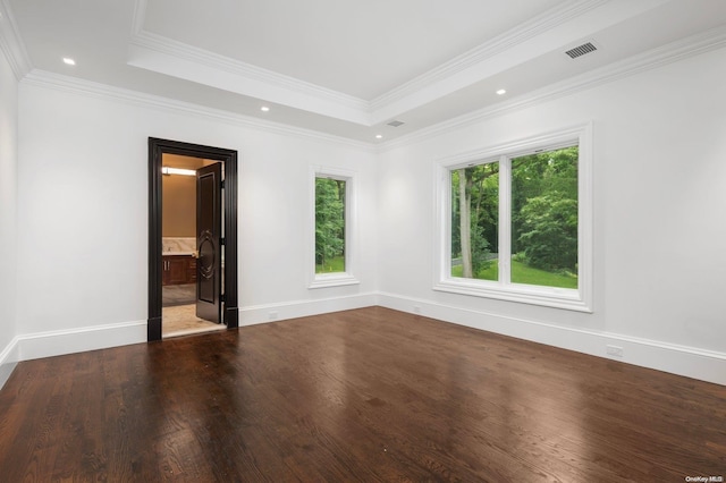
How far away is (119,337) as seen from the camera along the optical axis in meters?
4.22

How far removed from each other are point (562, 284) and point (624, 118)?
192 cm

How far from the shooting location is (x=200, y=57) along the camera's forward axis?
4.04 meters

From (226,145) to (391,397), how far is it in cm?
403

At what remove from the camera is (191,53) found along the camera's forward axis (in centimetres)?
397

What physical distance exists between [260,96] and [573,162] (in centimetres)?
389

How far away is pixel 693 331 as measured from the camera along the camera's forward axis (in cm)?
328

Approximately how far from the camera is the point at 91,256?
4105 mm

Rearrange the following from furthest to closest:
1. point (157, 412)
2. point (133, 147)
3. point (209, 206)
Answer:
point (209, 206) > point (133, 147) > point (157, 412)

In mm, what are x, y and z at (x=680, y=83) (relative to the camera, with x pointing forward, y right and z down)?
(3373, 2970, -1483)

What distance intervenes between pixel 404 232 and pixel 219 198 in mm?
3028

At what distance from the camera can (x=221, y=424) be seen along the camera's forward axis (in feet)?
7.95

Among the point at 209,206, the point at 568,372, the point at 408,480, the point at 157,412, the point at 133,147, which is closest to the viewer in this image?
the point at 408,480

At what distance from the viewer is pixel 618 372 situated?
3.37m

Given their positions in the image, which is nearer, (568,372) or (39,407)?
(39,407)

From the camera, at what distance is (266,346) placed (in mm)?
4180

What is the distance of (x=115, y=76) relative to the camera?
155 inches

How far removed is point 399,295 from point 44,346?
15.5 feet

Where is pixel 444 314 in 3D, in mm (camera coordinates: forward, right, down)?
(5480, 1235, 1114)

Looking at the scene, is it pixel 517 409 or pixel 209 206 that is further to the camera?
pixel 209 206

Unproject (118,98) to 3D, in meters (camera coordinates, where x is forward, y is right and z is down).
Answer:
(4.25, -2.89, -1.69)

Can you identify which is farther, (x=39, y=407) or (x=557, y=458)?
(x=39, y=407)

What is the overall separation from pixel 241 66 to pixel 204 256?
2.78 m
